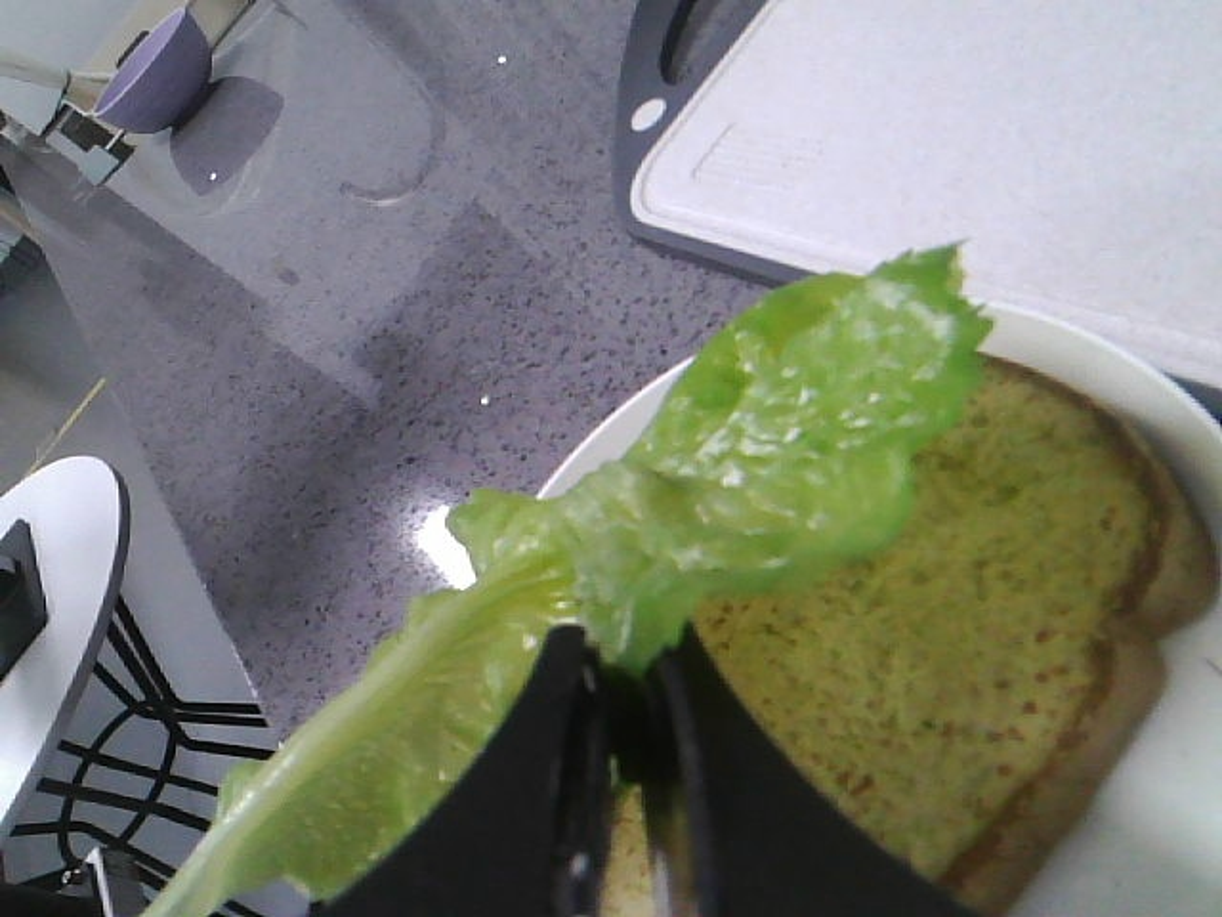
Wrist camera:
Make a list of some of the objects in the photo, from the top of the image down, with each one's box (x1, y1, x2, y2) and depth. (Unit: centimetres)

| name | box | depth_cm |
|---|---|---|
| white cutting board | [630, 0, 1222, 386] | 23.3 |
| purple bowl | [94, 8, 212, 134] | 85.2 |
| white plate | [540, 308, 1222, 917] | 14.6 |
| toasted bread slice | [697, 361, 1218, 913] | 16.1 |

